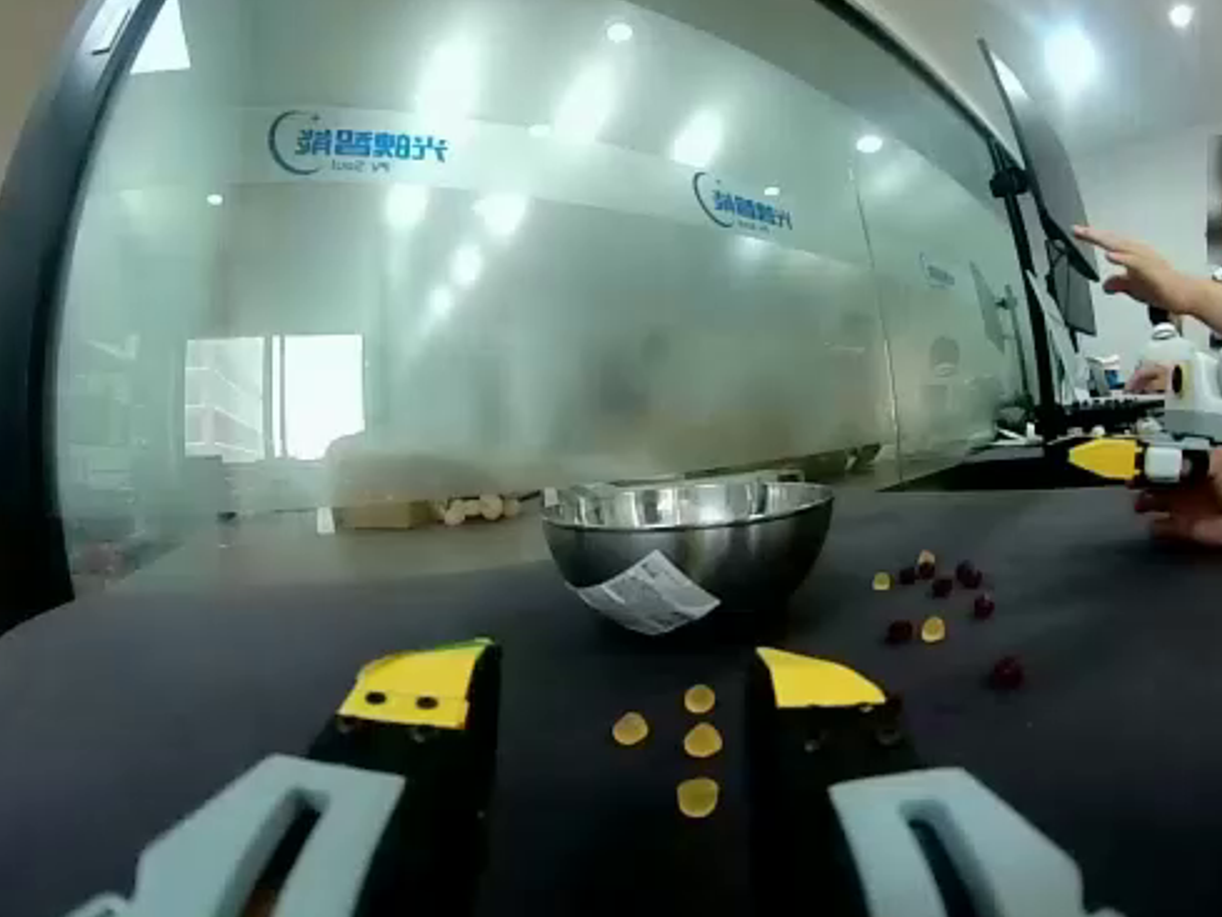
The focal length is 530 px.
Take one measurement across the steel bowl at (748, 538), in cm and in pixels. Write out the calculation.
True size ~ 16.6 cm
Edges: (548, 544), (820, 544)
Size in pixels = 820 - 548 = 272 px
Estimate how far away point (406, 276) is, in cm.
59.5
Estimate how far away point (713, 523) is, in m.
0.263
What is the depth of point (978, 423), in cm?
146.1
